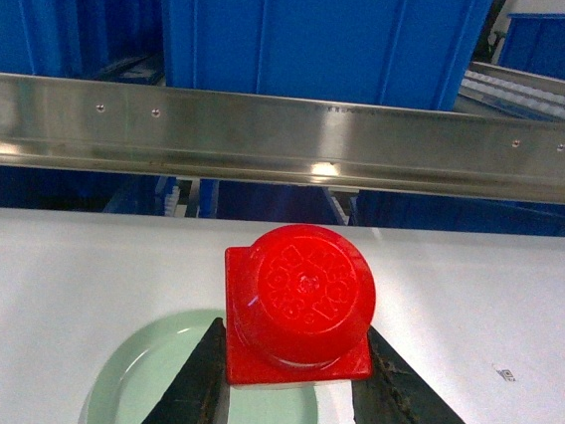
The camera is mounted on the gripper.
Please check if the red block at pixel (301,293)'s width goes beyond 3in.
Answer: No.
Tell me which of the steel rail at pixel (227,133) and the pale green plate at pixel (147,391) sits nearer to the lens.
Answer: Looks like the pale green plate.
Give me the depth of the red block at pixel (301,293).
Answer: About 7.4cm from the camera.
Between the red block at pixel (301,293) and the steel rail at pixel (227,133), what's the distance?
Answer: 37.2cm or so.
